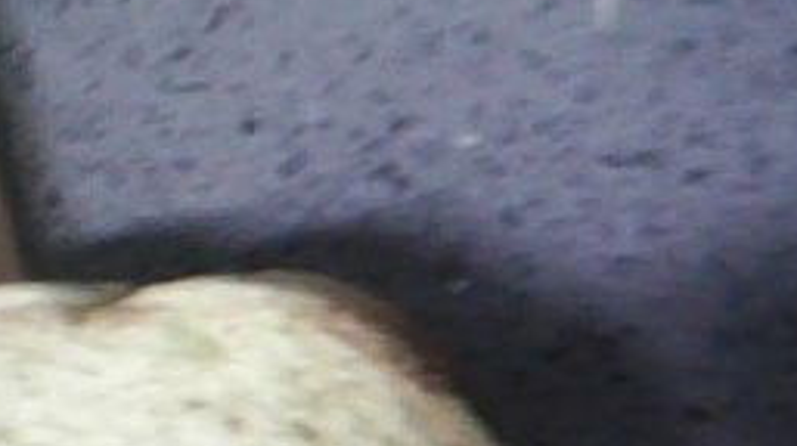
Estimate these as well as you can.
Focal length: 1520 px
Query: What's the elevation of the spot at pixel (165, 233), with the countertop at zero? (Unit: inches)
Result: approximately 0.0 inches
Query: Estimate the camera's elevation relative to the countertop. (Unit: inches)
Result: approximately 8.1 inches
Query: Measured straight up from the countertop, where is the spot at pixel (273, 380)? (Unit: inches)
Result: approximately 1.2 inches
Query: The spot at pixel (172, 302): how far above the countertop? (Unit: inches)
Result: approximately 1.2 inches
